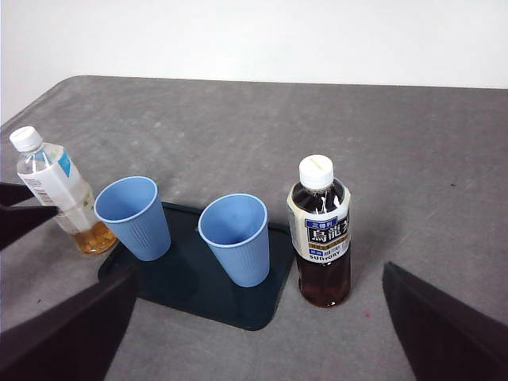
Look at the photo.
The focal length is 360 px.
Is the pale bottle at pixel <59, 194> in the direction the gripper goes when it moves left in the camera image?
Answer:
yes
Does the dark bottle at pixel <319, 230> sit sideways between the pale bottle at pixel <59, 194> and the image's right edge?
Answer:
yes
